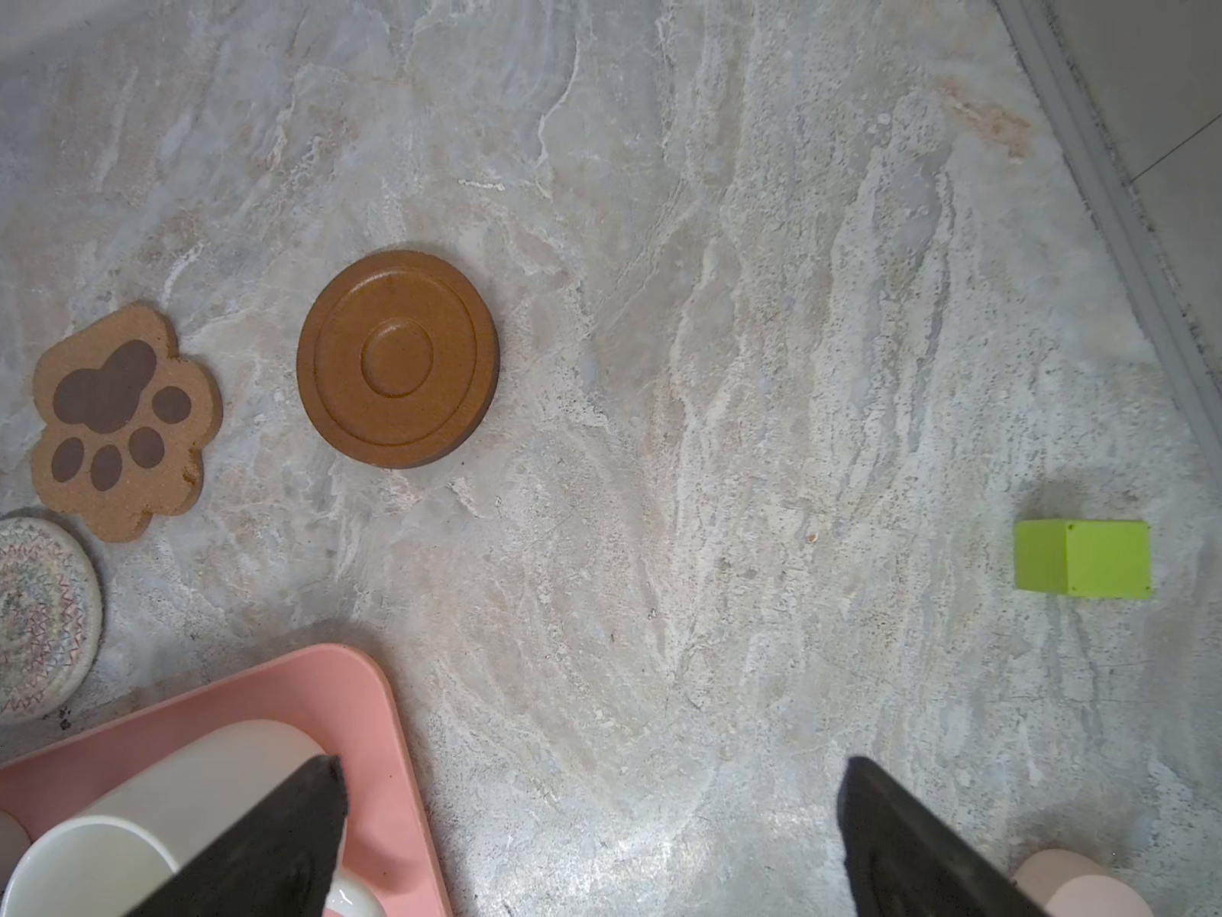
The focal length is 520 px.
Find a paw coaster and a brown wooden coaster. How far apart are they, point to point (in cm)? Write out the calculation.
Paw coaster: at (128, 406), depth ≈ 29.5 cm
Brown wooden coaster: at (399, 338), depth ≈ 27.9 cm
Offset in the image plane ≈ 16.2 cm
Depth offset = 29.5 - 27.9 = 1.6 cm
Distance = √(offset in the image plane² + depth offset²) = √(16.2² + 1.6²) = 16.3 cm
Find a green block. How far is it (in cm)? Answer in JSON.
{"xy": [1086, 558], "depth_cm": 21.0}
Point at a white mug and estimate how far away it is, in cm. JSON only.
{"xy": [113, 851], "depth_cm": 21.6}
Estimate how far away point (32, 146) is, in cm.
32.8
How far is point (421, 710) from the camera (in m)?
0.27
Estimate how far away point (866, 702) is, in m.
0.24
